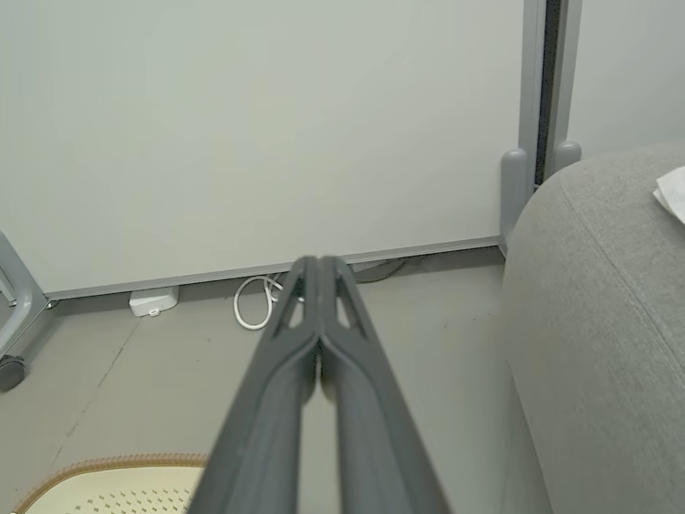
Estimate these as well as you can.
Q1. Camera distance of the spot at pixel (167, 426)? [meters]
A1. 0.674 meters

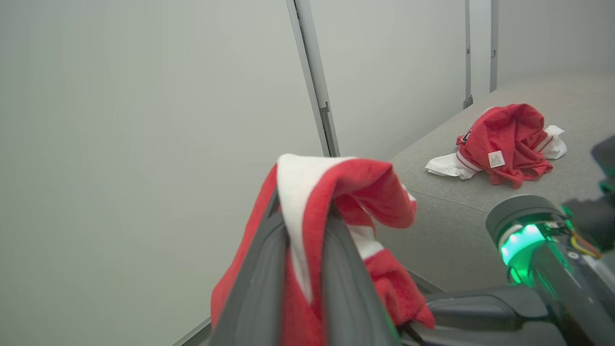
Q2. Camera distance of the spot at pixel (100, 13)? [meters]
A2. 0.407 meters

